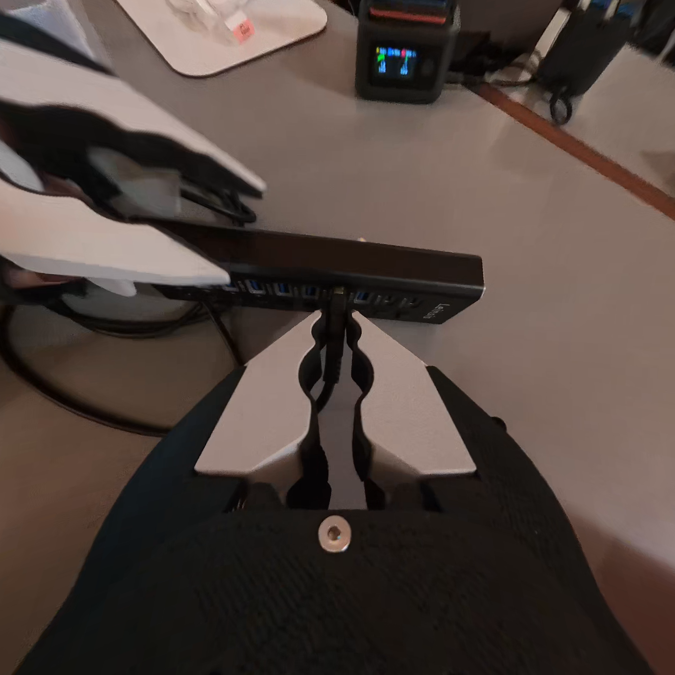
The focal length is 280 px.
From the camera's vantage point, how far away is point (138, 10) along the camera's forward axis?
28.9 centimetres

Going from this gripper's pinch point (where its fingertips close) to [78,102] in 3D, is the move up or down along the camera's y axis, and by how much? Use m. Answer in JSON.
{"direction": "up", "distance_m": 0.071}

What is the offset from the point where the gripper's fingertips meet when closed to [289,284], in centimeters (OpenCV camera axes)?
(-2.3, -1.3, -1.5)

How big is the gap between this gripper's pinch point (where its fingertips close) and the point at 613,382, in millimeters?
174

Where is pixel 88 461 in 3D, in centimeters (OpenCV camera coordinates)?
(-13.4, 6.6, 15.2)

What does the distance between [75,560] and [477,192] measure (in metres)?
0.33

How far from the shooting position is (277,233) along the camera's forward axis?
13.5cm

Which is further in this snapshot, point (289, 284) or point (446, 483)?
point (289, 284)

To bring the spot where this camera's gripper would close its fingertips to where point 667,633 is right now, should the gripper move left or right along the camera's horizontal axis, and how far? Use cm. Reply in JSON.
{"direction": "right", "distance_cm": 15.4}

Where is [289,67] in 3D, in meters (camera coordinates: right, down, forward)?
(-0.045, -0.257, 0.269)

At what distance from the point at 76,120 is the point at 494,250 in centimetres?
23.2

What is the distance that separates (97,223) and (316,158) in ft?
0.61

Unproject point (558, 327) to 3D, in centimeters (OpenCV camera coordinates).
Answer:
(14.4, -0.7, 18.4)

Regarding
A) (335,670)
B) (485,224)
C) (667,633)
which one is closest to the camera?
(335,670)

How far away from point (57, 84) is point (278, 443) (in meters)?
0.15

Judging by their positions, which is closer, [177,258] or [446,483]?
[446,483]

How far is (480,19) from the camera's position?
288 mm

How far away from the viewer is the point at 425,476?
0.208 ft

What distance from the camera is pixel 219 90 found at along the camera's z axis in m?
0.26

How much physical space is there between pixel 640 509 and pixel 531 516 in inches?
6.40

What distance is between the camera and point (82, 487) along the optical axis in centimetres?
14.7

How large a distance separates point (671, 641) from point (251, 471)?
0.22 meters

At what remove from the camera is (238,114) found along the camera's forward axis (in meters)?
0.25

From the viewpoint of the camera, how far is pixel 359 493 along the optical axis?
0.15 meters

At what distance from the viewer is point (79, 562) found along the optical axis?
0.14m

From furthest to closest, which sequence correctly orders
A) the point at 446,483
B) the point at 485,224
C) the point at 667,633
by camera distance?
the point at 485,224, the point at 667,633, the point at 446,483

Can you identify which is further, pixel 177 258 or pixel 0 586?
pixel 0 586
